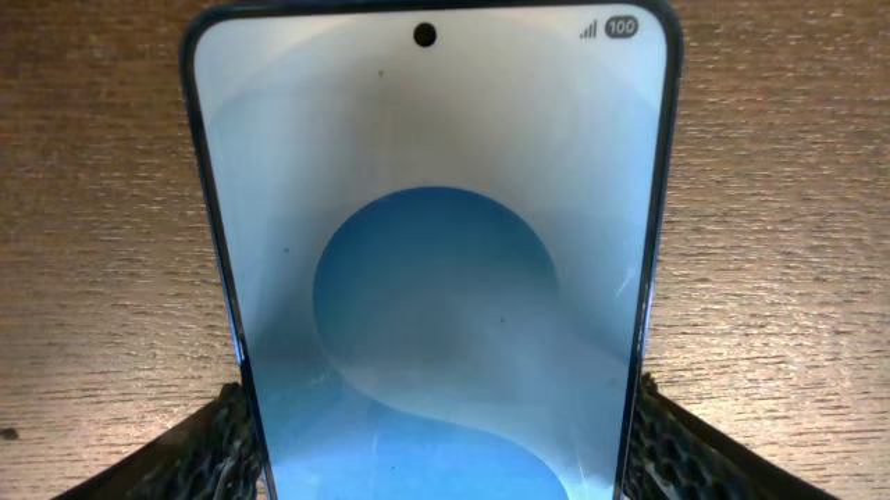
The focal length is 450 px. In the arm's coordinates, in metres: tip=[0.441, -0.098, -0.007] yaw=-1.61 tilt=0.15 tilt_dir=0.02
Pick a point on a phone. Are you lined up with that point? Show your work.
Phone: at (433, 238)
Spot straight below the gripper: (441, 410)
Gap right in the image ≈ -0.002 m
Gap up in the image ≈ 0.040 m
Image right, in the arm's axes = (cos(yaw), sin(yaw)) = (cos(-1.61), sin(-1.61)) = (-0.039, -0.999)
Image up, in the arm's axes = (-sin(yaw), cos(yaw)) = (0.999, -0.039)
Move = gap right × image right + gap up × image up = -0.002 × (-0.039, -0.999) + 0.040 × (0.999, -0.039) = (0.040, 0.000) m
New position = tip + move = (0.441, -0.098) + (0.040, 0.000) = (0.481, -0.098) m
Length of the move = √(0.040² + 0.000²) = 0.040 m
Lined up (within 0.02 m)? 0.040 ≥ 0.02, so no
